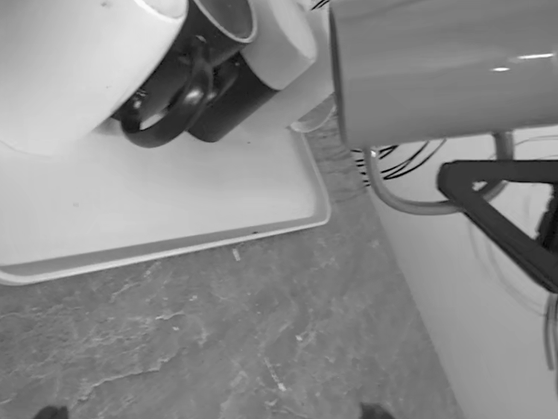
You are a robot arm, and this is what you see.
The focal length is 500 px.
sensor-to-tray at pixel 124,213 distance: 0.291 meters
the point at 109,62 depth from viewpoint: 0.212 meters
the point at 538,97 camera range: 0.247 meters
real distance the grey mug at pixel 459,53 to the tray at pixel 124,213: 0.196 meters
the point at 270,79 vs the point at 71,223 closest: the point at 71,223
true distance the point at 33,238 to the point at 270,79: 0.191 meters
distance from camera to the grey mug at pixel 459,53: 0.238 meters
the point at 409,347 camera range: 0.586 meters
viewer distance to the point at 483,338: 0.682 meters
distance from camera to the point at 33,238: 0.235 meters
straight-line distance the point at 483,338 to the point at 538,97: 0.493 meters
